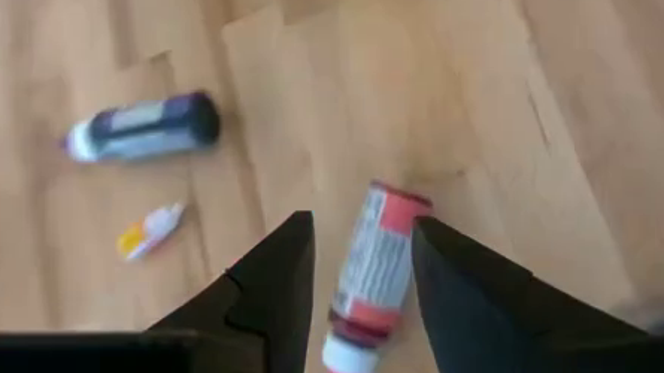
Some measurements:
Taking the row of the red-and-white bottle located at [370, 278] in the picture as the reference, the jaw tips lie above it.
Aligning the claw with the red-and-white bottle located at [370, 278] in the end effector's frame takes 1 centimeter right and 8 centimeters down.
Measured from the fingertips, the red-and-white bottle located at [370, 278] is 14 centimeters away.
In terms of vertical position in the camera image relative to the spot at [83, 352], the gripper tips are further up.
